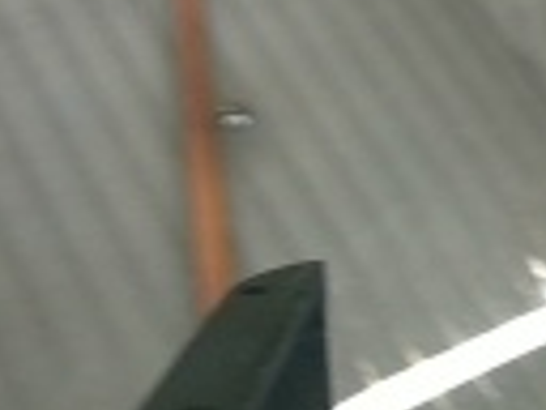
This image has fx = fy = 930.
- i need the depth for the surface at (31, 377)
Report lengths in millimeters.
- 196 mm.
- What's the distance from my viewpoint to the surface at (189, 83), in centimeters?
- 22.9 cm.
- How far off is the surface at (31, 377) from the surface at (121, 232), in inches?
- 1.4 in.
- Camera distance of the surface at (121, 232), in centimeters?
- 21.3 cm.
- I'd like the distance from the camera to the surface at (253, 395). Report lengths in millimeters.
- 75 mm.
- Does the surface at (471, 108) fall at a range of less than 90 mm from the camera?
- No.
